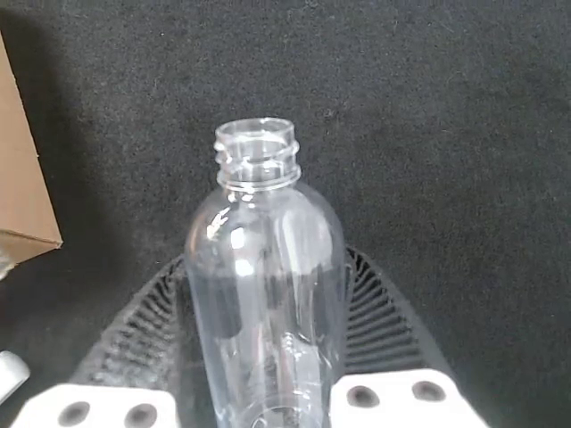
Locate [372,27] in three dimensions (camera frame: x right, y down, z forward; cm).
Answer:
(5.1, -10.1, 22.6)

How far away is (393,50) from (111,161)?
0.537 feet

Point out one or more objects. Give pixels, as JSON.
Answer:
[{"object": "clear bottle", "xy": [263, 258]}]

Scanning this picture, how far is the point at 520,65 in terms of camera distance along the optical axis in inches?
8.62

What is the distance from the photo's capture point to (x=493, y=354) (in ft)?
0.628

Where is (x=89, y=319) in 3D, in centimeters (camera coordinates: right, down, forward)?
(-9.3, 5.5, 20.0)

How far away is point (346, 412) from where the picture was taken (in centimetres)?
7.6

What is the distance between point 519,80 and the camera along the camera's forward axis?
0.217m

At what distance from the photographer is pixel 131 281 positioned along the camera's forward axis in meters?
0.203

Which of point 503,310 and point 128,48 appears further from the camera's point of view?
point 128,48

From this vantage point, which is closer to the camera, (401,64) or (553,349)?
(553,349)

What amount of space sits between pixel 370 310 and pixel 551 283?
0.145 m

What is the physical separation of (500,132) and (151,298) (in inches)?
7.59

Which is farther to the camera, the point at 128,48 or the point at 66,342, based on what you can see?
the point at 128,48

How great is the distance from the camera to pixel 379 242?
0.203 metres

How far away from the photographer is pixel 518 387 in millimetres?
188

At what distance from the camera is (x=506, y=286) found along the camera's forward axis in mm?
197
